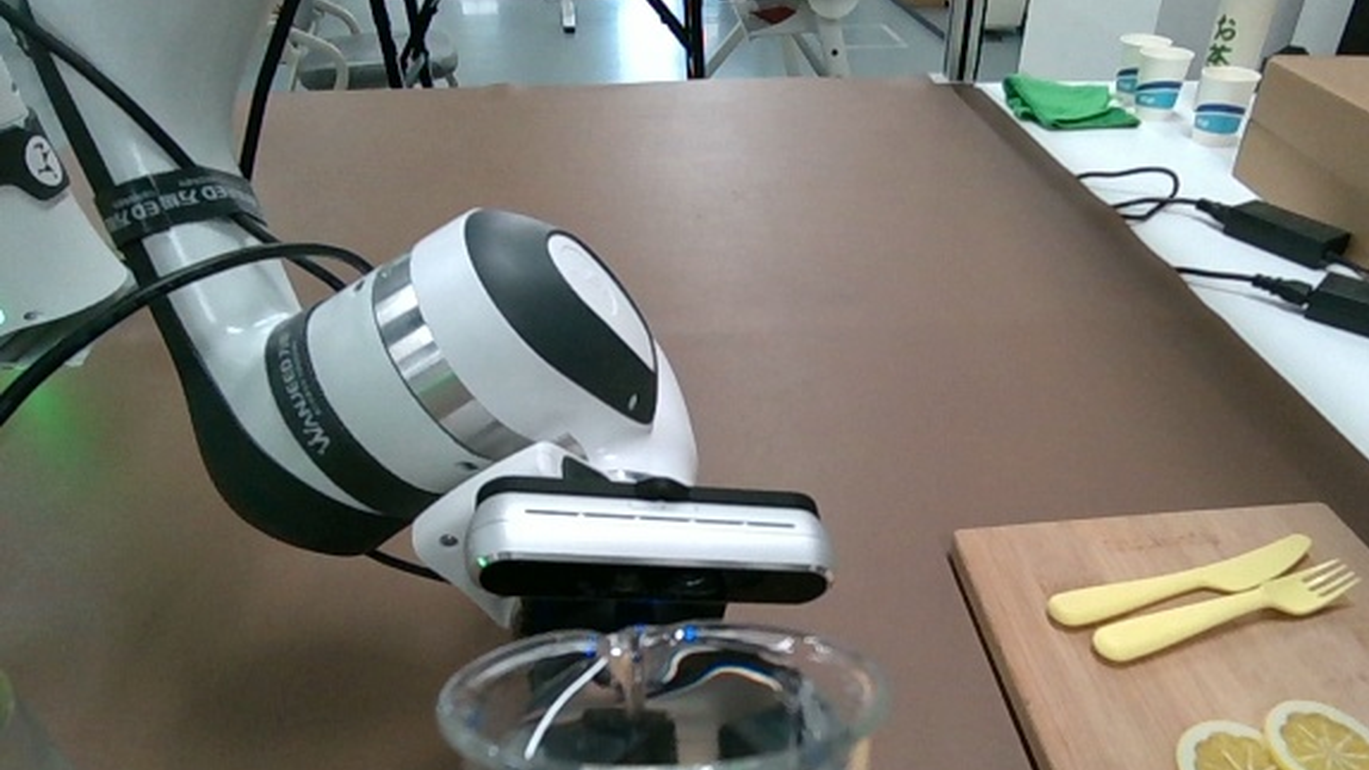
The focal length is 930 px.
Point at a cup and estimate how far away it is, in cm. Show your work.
Position in the image: (1227, 89)
Edges: (1218, 146), (1232, 66)
Apparent size = √((1232 − 1218)² + (146 − 66)²) = 81 px
Actual size ≈ 9.8 cm
Depth = focal length × actual size ÷ apparent size = 930 × 9.8 ÷ 81 = 112.5 cm
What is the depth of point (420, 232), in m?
0.915
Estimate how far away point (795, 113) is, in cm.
124.9
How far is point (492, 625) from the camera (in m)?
0.496
